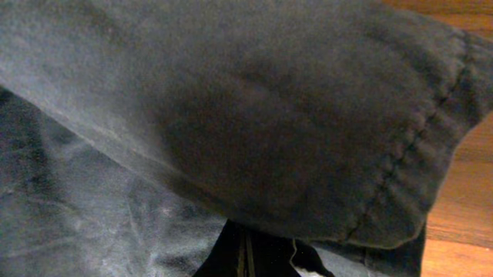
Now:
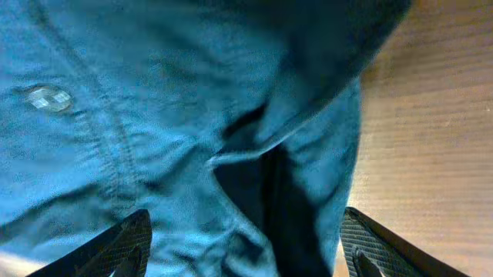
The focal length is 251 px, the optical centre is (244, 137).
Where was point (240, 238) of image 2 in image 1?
out of view
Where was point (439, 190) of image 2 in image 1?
out of view
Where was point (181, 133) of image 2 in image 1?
out of view
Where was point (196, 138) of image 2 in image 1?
out of view
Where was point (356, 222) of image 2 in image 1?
on the gripper
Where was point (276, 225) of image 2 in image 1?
out of view
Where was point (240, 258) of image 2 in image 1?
out of view
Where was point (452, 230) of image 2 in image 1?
out of view
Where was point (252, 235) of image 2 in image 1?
out of view
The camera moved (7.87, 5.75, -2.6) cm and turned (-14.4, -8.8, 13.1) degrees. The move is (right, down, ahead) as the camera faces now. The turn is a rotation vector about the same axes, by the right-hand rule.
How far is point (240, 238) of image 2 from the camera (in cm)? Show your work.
In image 1: out of view, so can't triangulate
Estimated depth ≈ 12.8 cm
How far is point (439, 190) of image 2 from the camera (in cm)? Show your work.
In image 1: out of view, so can't triangulate
Estimated depth ≈ 14.2 cm
